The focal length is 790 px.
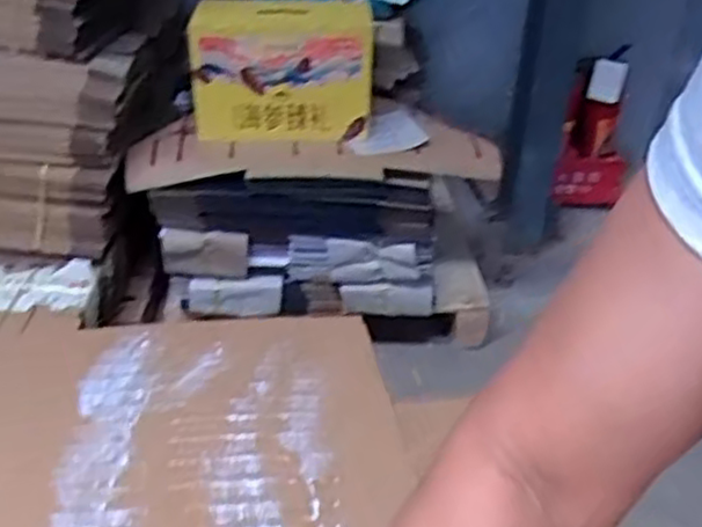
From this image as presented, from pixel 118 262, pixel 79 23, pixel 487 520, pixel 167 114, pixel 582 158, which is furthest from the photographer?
pixel 582 158

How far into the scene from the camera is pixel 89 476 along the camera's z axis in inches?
26.00

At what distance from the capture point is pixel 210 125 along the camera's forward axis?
1.847 m

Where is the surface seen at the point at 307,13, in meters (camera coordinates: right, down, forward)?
(-0.102, -0.583, 1.840)

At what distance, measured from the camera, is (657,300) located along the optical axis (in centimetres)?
28.7

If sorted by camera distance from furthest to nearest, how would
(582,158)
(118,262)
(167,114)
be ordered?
1. (582,158)
2. (167,114)
3. (118,262)

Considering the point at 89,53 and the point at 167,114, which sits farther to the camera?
the point at 167,114

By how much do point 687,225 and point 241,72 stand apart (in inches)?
63.77

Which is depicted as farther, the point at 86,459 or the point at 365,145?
the point at 365,145

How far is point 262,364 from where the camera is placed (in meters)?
0.813

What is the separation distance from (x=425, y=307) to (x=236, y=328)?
113.8 centimetres

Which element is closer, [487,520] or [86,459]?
[487,520]

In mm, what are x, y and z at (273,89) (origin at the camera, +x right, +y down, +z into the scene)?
(-178, -400, 1818)

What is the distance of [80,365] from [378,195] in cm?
101.5

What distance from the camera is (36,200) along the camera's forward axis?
1726 millimetres

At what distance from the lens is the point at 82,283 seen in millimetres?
1728

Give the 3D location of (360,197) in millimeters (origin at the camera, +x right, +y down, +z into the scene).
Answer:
(21, -146, 1756)

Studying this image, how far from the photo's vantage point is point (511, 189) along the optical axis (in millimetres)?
2582

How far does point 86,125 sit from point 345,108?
0.597 m

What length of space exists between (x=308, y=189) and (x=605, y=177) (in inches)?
55.73

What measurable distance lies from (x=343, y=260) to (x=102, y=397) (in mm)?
1107

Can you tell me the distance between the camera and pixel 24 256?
1800 millimetres

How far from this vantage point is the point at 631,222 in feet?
1.001
